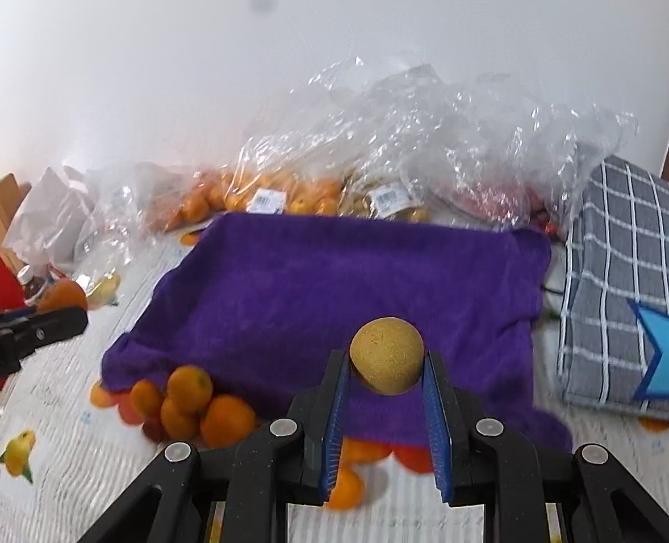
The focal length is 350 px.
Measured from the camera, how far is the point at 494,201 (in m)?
0.354

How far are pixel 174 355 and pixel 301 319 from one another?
0.119 m

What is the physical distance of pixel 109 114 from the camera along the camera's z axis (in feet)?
1.676

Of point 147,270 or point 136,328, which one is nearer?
point 136,328

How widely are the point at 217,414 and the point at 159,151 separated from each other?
511 millimetres

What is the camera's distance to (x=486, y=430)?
7.0 cm

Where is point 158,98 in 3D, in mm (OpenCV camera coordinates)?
(-306, -284, 482)

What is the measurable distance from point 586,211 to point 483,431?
0.322m

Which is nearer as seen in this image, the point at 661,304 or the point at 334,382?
the point at 334,382

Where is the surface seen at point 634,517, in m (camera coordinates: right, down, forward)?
(0.055, 0.049, 0.035)

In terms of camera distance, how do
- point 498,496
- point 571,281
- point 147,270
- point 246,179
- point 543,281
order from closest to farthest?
1. point 498,496
2. point 571,281
3. point 543,281
4. point 147,270
5. point 246,179

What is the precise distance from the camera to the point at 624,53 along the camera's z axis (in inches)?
11.54

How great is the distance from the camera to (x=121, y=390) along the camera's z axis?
10.76 inches

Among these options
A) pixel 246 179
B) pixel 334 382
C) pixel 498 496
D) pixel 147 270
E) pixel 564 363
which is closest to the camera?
pixel 498 496

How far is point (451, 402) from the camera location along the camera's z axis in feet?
0.276

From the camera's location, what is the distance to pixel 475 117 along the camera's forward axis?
28.6 cm

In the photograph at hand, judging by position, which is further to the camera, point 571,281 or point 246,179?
point 246,179

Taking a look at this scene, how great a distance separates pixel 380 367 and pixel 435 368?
0.018 meters

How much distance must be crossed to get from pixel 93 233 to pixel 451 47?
535mm

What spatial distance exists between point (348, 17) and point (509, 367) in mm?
446

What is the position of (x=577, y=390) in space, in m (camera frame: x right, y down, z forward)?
(0.173, 0.088, 0.197)

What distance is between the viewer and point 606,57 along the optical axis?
0.311m

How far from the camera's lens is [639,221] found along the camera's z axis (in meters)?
0.271
